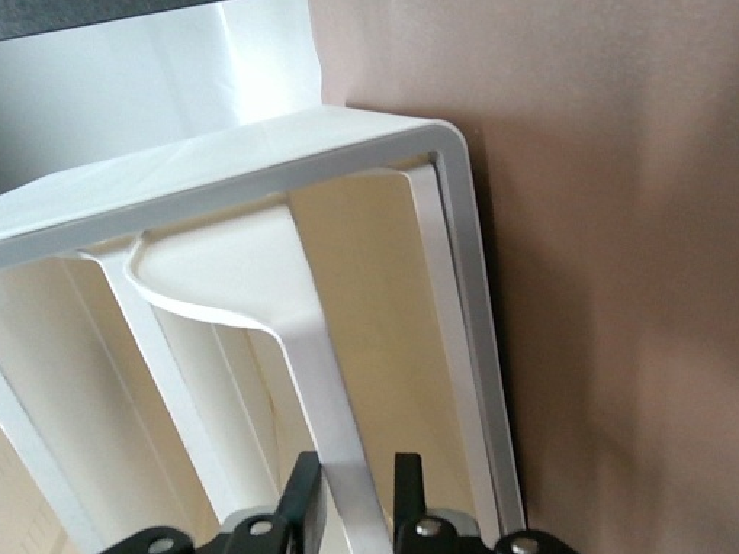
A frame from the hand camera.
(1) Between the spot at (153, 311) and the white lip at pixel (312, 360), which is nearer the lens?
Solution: The white lip at pixel (312, 360)
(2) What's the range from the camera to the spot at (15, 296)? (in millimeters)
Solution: 267 mm
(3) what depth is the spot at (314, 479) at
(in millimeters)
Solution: 147 mm
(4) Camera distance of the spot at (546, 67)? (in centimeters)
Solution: 18 cm
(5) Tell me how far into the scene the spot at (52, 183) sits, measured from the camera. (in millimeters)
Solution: 384 mm
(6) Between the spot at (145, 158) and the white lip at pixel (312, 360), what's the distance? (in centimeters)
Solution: 32 cm
